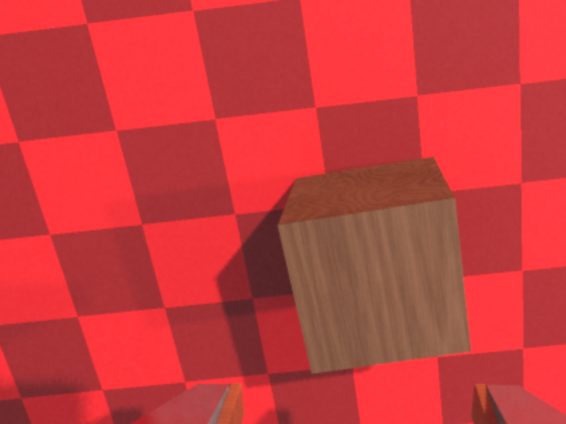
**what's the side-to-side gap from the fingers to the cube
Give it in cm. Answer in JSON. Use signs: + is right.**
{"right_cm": 0.5}

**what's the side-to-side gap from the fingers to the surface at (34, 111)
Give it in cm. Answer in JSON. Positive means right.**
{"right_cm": -9.7}

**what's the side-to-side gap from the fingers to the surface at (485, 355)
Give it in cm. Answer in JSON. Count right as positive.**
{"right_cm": 4.5}

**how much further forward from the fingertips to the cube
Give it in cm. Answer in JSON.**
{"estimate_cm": 4.1}

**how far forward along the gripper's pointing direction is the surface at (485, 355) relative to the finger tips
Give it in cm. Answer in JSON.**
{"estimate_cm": 8.4}

